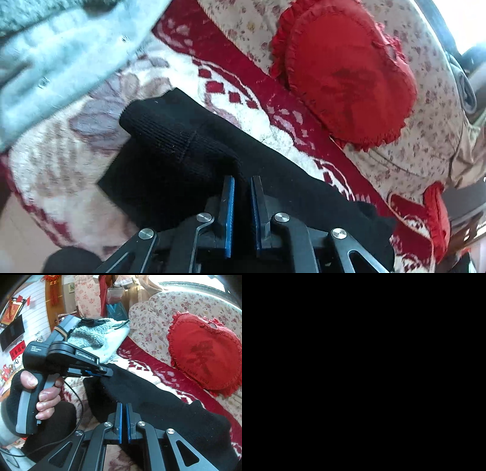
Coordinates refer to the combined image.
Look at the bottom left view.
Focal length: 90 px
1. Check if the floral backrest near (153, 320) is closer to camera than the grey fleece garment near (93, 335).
no
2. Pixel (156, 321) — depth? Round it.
roughly 0.51m
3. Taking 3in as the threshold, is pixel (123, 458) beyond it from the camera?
yes
